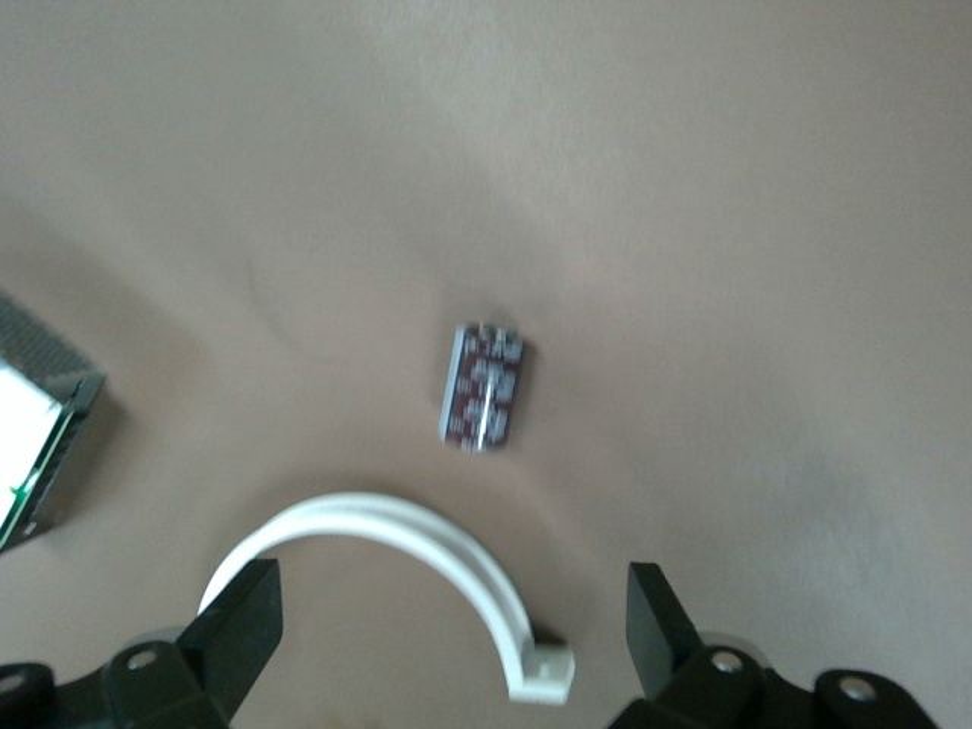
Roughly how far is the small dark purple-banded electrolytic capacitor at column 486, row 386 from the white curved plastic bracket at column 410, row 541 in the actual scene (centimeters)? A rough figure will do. 8 centimeters.
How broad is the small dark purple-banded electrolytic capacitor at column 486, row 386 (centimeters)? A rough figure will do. 3 centimeters.
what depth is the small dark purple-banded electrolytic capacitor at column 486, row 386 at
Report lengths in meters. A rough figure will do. 0.23 meters.
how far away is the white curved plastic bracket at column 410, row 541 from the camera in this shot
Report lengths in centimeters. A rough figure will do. 25 centimeters.
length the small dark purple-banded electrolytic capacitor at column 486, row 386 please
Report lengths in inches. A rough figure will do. 2 inches.
